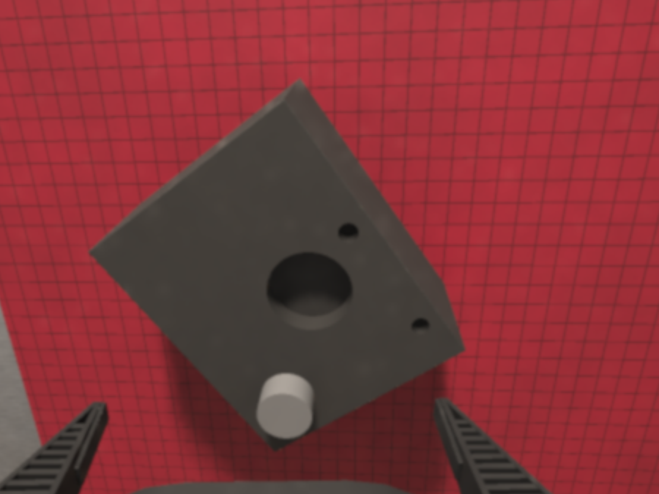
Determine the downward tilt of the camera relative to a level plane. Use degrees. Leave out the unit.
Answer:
68
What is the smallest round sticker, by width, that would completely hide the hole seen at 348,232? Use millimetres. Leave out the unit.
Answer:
8
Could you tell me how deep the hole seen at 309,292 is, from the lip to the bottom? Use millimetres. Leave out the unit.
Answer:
12
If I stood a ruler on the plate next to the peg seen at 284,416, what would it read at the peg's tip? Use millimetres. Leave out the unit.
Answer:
15
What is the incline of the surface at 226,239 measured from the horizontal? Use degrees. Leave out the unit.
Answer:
0
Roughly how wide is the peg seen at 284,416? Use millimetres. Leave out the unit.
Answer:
25
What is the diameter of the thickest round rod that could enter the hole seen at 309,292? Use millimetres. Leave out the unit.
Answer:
38
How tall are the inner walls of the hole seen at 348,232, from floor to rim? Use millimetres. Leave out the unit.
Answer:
7
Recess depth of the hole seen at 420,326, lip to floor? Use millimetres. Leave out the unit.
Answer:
6
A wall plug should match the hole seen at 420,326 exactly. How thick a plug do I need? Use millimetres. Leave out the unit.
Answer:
8
